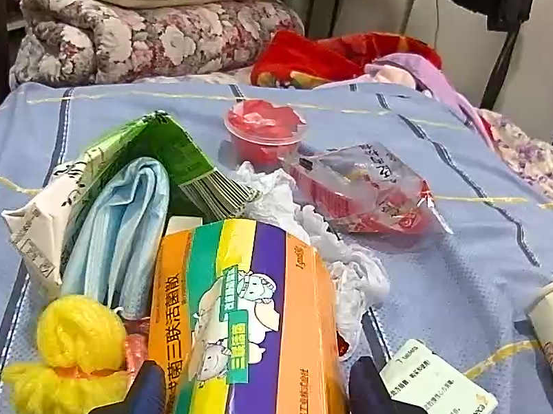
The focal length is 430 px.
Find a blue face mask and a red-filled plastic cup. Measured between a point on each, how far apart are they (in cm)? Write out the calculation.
Blue face mask: pixel (110, 267), depth ≈ 14.7 cm
Red-filled plastic cup: pixel (263, 131), depth ≈ 26.7 cm
Gap across the image ≈ 10.3 cm
Depth gap = 26.7 − 14.7 = 12.0 cm
Distance = √(gap across the image² + depth gap²) = √(10.3² + 12.0²) = 15.8 cm
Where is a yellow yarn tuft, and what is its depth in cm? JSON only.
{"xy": [79, 332], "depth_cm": 11.9}
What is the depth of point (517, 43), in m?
1.120
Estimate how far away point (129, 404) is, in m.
0.091
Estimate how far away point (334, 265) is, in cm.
17.8
